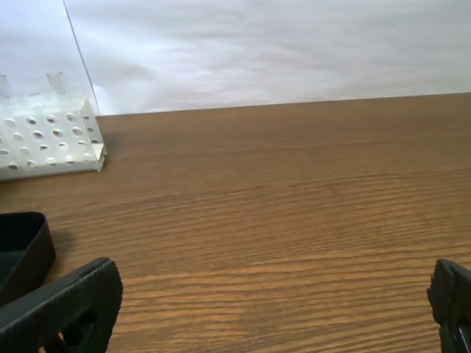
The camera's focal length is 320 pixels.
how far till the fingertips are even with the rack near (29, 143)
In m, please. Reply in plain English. The fingertips would draw level with the rack near (29, 143) after a forward move of 0.264m.
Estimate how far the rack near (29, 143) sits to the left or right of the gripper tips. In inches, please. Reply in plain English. The lateral offset of the rack near (29, 143) from the gripper fingertips is 12.7in to the left.
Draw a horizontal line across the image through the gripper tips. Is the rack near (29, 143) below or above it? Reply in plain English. The rack near (29, 143) appears above the gripper tips in the image.
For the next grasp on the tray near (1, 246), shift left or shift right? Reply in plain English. The tray near (1, 246) is positioned to the gripper's left.
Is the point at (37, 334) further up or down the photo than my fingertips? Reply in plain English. The point at (37, 334) is further down in the photo.
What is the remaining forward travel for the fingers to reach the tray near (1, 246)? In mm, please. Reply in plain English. Depth-wise, along the approach, the tray near (1, 246) lies in front of the fingers by 132mm.
